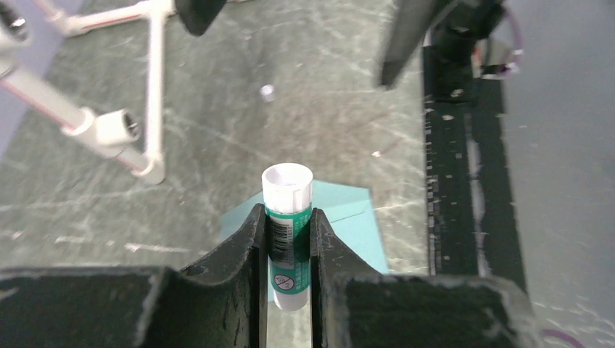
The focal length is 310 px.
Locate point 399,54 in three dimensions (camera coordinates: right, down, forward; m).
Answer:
(0.025, -0.033, 0.084)

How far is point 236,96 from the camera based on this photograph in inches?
21.46

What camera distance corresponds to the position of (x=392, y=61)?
86mm

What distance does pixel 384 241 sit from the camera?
0.433 m

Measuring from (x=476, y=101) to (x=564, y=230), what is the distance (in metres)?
0.223

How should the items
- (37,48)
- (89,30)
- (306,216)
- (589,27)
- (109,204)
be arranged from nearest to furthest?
(306,216) < (109,204) < (589,27) < (37,48) < (89,30)

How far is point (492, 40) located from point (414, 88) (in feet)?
0.557

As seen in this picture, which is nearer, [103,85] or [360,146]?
[360,146]

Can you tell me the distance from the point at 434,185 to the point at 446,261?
107 mm

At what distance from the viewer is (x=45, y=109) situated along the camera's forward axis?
11.53 inches

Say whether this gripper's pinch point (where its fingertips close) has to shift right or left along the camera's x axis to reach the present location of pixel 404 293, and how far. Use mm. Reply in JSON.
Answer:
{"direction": "right", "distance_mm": 16}

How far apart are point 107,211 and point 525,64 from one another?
0.720 m

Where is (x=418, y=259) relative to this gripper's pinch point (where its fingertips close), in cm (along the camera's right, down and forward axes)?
(15.6, 9.5, 27.2)

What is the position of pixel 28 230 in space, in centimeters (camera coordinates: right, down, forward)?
(-43.0, 8.5, 47.9)

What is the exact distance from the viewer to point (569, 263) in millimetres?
402

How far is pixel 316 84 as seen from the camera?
0.542m

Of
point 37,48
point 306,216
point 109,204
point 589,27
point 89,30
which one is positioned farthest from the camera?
point 89,30

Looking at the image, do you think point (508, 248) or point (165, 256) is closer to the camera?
point (508, 248)

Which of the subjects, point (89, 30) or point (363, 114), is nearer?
point (363, 114)

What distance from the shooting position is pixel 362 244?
43.2 cm

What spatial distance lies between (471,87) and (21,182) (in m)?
0.757

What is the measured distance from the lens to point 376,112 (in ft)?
1.680

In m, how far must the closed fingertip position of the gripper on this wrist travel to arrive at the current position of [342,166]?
0.338

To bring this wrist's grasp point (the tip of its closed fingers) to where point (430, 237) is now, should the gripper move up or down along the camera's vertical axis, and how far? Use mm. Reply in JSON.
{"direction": "down", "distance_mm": 67}

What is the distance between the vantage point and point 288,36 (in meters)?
0.588

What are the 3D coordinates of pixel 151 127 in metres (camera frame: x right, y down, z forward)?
(-0.250, -0.077, 0.501)

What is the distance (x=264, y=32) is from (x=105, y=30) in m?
0.333
